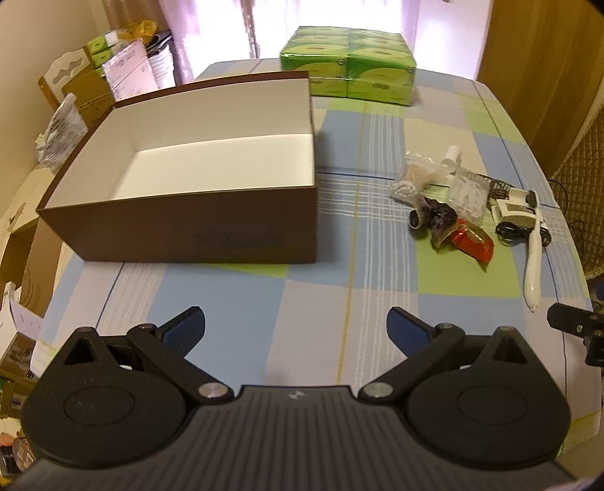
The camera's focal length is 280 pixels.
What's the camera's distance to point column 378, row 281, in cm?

29.4 centimetres

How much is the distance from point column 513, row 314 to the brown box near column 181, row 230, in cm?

38.4 centimetres

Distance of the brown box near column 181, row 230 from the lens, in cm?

26.4 centimetres

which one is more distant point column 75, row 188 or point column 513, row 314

point column 75, row 188

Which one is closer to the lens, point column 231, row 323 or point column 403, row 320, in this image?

point column 403, row 320

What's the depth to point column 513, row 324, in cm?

24.7 centimetres

